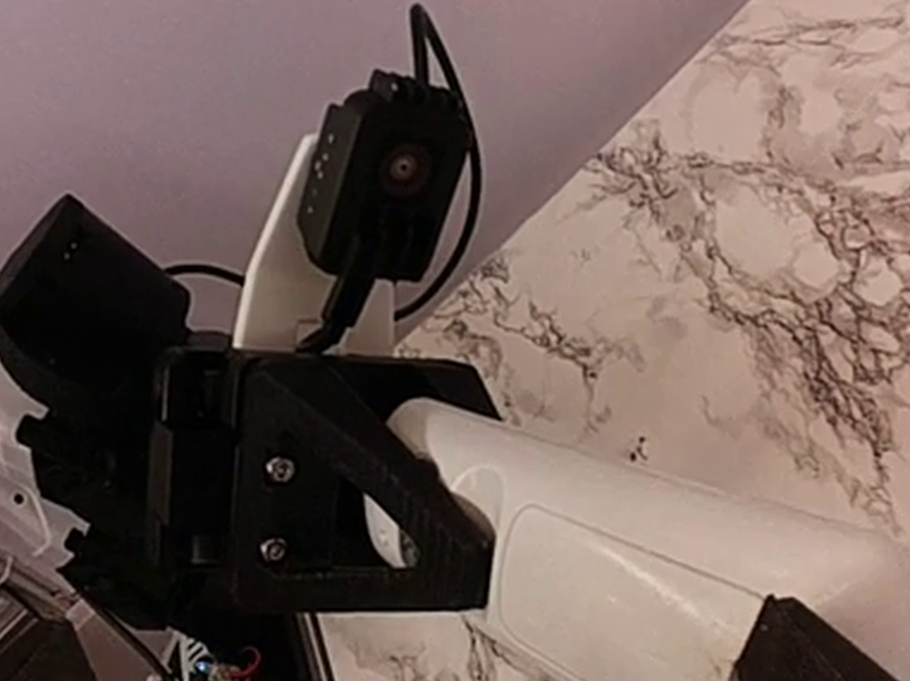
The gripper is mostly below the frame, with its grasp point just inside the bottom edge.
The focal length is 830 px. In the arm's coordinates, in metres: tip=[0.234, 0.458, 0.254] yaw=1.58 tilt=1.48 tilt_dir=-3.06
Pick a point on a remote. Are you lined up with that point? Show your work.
Remote: at (684, 596)
Going straight down, the gripper lands: below the image
Error right in the image: about 0.025 m
Error up in the image: about 0.014 m
Image right, in the arm's axes = (cos(yaw), sin(yaw)) = (cos(1.58), sin(1.58)) = (-0.009, 1.000)
Image up, in the arm's axes = (-sin(yaw), cos(yaw)) = (-1.000, -0.009)
Move = error right * image right + error up * image up = 0.025 * (-0.009, 1.000) + 0.014 * (-1.000, -0.009) = (-0.014, 0.025) m
Target = tip + move = (0.234, 0.458) + (-0.014, 0.025) = (0.220, 0.483) m
Distance to move = sqrt((-0.014)^2 + 0.025^2) = 0.029 m
Lined up (within 0.02 m)? 0.029 >= 0.02, so no
